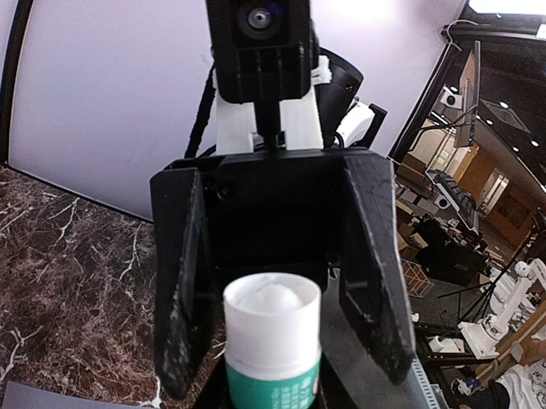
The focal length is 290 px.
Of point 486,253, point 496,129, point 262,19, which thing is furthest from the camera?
point 496,129

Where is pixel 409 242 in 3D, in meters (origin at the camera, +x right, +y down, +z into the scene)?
(1.708, 0.436, 3.194)

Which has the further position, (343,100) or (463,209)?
(463,209)

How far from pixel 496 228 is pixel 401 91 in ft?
16.476

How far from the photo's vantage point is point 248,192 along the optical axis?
12.2 centimetres

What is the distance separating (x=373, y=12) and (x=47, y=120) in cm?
83.2

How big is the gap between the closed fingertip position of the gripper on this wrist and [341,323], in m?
0.616

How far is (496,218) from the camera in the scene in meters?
4.011

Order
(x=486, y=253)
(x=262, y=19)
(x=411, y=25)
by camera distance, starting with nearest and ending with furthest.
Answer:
(x=262, y=19)
(x=411, y=25)
(x=486, y=253)

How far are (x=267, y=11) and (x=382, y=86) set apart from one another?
62.7 cm

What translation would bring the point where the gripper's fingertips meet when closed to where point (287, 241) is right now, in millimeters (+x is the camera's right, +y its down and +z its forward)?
(7, -38, 39)

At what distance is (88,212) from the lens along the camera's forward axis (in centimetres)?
58.5

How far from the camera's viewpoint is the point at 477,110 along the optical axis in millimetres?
450

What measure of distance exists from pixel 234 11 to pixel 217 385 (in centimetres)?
11.7

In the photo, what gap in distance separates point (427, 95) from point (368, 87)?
6.30 inches

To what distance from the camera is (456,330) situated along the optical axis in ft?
2.489

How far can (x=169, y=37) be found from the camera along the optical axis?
0.533 meters

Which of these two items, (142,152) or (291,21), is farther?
(142,152)

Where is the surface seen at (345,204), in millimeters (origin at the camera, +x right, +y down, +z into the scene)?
(30, 0, 109)

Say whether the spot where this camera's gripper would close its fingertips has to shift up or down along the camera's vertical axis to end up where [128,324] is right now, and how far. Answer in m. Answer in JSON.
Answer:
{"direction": "down", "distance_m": 0.139}

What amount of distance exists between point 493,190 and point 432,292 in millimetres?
2736

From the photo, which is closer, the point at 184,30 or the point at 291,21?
the point at 291,21

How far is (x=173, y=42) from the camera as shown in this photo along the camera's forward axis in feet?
1.771

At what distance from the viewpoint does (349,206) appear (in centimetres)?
10.3

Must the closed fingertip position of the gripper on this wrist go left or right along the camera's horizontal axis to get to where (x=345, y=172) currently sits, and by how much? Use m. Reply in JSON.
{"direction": "right", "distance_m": 0.027}

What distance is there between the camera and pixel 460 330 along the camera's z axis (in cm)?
76.2

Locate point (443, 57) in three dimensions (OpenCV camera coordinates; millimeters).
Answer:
(438, -366, 567)
